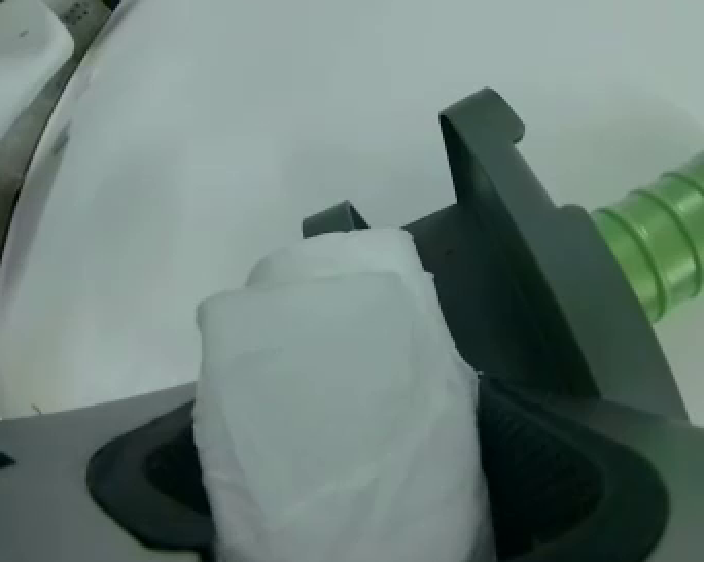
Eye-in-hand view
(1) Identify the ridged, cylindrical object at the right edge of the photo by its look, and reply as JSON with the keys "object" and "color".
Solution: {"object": "ridged tube", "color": "green"}
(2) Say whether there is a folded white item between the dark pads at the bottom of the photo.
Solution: Yes, there is one.
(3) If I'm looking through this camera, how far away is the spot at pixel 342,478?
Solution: 5.9 cm
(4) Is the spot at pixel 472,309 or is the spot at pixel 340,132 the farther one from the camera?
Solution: The spot at pixel 340,132
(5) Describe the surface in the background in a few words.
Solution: A smooth, whitish surface
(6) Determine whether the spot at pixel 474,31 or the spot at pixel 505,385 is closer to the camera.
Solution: The spot at pixel 505,385
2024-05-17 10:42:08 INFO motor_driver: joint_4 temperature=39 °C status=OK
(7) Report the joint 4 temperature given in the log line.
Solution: The joint 4 temperature is 39 °C.
